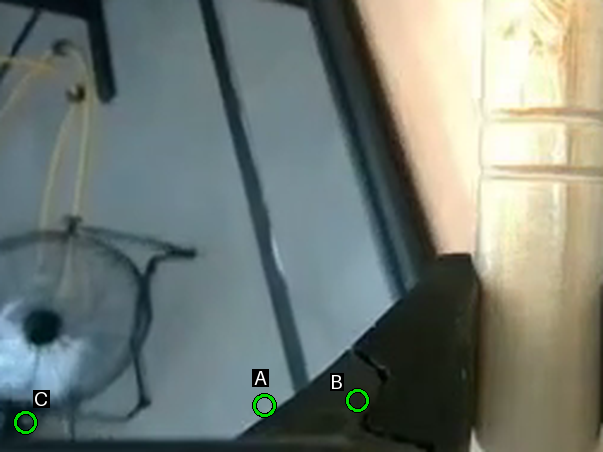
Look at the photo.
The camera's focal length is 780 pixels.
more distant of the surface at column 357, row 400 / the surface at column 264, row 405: The surface at column 264, row 405
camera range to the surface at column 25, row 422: 10.3 ft
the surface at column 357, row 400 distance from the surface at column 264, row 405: 6.5 ft
